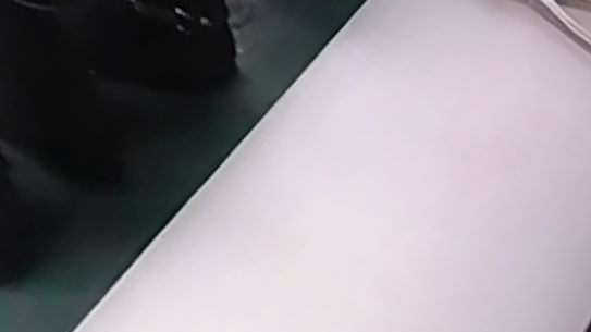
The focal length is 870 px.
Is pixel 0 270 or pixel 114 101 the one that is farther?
pixel 114 101

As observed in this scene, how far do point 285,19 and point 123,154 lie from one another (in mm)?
185

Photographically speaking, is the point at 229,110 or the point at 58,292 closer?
the point at 58,292

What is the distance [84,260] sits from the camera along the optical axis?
586 millimetres

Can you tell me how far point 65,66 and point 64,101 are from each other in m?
0.023

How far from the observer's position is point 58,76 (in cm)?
60.2

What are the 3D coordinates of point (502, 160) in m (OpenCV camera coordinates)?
(0.151, -0.004, 0.626)

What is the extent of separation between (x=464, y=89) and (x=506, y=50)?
4.2 cm

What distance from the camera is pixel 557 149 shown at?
609 millimetres

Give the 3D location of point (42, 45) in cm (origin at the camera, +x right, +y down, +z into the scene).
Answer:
(-16.0, -7.8, 59.1)

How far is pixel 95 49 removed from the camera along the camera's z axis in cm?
61.1

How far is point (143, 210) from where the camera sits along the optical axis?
2.019ft

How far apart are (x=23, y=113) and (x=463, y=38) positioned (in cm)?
30.5

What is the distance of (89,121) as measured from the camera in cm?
61.8

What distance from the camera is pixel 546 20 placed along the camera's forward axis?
61.0 cm

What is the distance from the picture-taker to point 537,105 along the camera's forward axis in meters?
0.607

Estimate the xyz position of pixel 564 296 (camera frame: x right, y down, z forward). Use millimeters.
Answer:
(198, 97, 624)

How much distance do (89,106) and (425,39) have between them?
24.0 cm

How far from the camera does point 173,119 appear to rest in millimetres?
659

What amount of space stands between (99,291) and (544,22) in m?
0.353

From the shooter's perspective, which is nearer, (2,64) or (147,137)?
(2,64)
